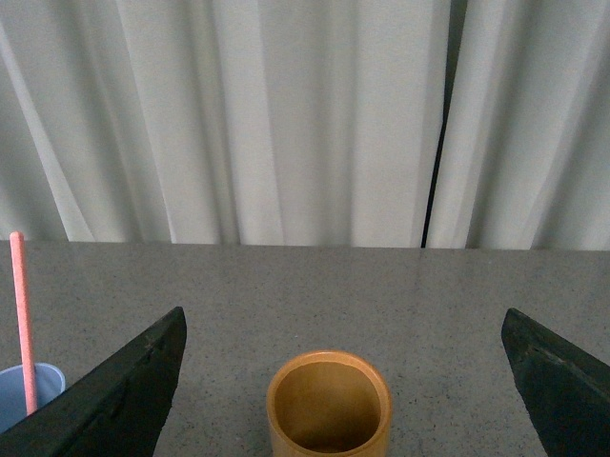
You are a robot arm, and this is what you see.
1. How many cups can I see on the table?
Two cups.
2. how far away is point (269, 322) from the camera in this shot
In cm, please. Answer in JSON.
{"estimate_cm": 50.1}
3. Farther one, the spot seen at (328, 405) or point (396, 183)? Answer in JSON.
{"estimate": "point (396, 183)"}
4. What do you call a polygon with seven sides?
A polygon with seven sides is called a heptagon.
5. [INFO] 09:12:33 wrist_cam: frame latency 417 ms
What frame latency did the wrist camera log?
417 ms.
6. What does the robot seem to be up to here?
It may be getting ready to pick up a cup or move the pink stick between cups.
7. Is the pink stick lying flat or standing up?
It is standing nearly upright.
